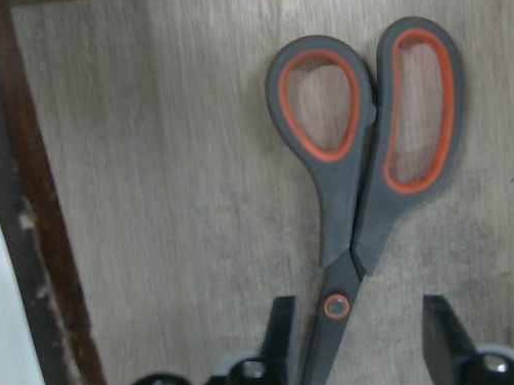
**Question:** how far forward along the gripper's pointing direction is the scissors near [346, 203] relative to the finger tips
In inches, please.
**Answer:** 1.5 inches.

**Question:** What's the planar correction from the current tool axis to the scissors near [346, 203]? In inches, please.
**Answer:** 0.1 inches to the left, then 1.3 inches up.

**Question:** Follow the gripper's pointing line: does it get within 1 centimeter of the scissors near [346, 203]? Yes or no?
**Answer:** No.

